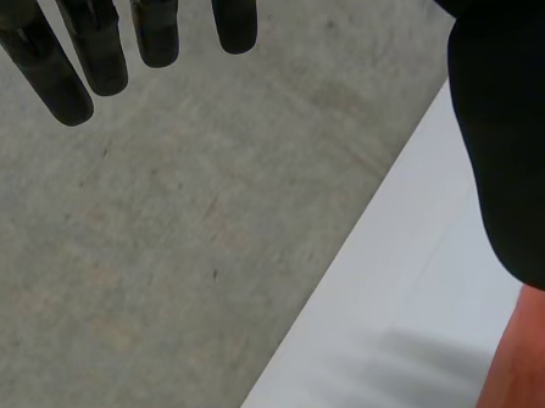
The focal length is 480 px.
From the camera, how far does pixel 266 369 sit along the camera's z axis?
489 mm

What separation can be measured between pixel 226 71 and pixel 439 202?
257 millimetres

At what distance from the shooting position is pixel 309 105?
54.4 cm

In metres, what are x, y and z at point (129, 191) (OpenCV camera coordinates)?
(-0.142, -0.012, 0.473)

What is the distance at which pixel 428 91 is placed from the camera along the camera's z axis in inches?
23.40

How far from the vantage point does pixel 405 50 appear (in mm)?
590

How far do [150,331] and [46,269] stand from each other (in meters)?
0.12

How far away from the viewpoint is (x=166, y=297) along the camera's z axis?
47.2 cm

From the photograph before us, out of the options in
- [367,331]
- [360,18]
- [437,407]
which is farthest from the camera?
[360,18]

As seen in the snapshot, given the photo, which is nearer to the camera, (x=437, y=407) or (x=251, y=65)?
(x=437, y=407)

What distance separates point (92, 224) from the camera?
45.8 cm

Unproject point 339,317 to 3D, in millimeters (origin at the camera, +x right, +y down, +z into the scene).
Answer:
(62, 106, 446)

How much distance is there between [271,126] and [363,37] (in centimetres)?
16.1

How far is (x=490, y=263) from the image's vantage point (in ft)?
1.09

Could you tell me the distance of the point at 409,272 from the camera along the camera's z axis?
1.323 ft

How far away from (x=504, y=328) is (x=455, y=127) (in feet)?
0.87

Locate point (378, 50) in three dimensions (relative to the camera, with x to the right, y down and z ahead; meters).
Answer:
(0.124, -0.180, 0.579)

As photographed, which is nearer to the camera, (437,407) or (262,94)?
(437,407)

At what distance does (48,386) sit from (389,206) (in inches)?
15.00

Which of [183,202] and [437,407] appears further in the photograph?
[183,202]

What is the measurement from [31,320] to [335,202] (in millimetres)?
335

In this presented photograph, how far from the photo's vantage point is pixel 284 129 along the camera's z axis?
0.53 m

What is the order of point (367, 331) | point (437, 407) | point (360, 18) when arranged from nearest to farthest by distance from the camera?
point (437, 407), point (367, 331), point (360, 18)
